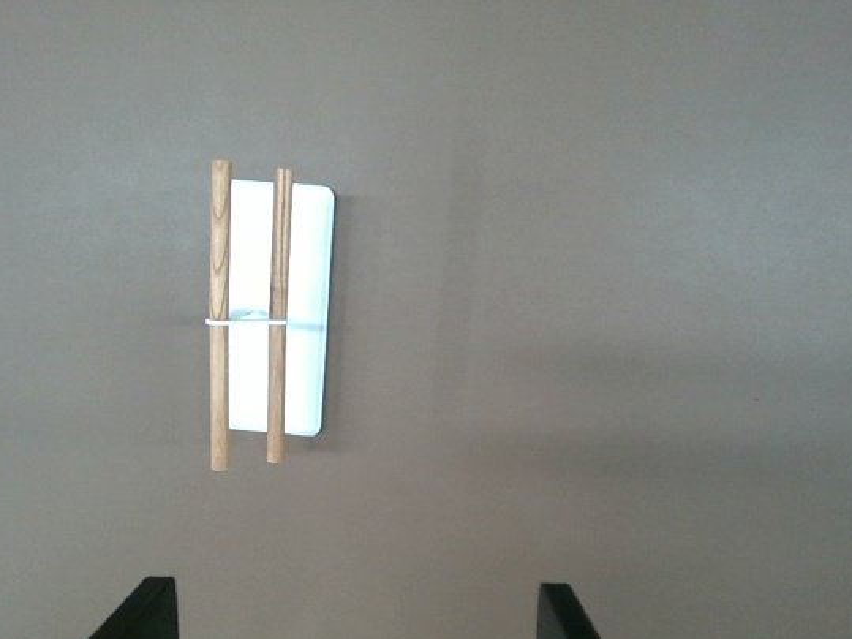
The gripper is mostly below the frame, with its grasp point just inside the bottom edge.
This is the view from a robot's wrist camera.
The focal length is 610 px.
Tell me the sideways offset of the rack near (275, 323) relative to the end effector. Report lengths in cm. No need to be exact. I'd say 9 centimeters left.
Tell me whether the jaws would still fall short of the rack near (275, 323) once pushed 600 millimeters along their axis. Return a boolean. False
